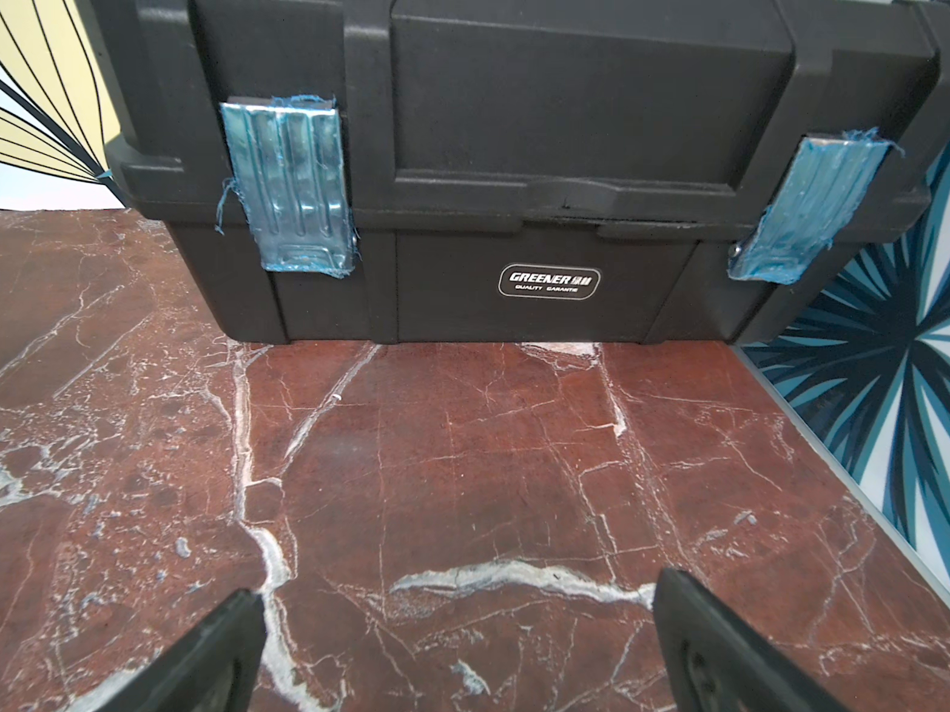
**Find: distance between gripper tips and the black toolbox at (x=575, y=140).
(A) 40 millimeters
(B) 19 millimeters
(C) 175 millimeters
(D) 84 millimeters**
(C)

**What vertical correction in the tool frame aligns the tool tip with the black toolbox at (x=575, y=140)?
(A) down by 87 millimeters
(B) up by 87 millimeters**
(B)

